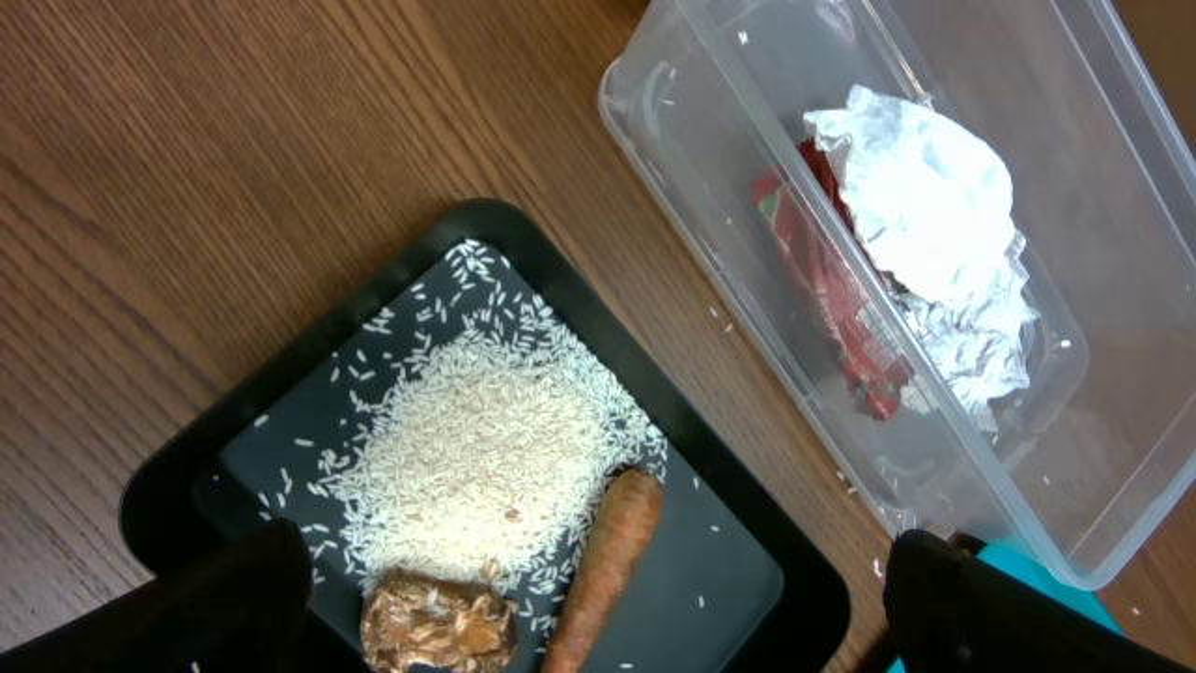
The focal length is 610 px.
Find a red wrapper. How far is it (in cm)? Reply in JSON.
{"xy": [843, 320], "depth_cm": 28.1}
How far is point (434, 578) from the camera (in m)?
0.269
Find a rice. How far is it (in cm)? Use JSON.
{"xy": [484, 440], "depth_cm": 27.8}
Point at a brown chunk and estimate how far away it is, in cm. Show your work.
Position in the image: (436, 627)
Opposite edges: (361, 622), (512, 622)
Size in pixels = 512 − 361 = 151 px
True size ≈ 6.3 cm
Depth = focal length × true size ÷ size in pixels = 610 × 6.3 ÷ 151 = 25.5 cm
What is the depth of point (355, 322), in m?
0.263
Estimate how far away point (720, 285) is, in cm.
31.9
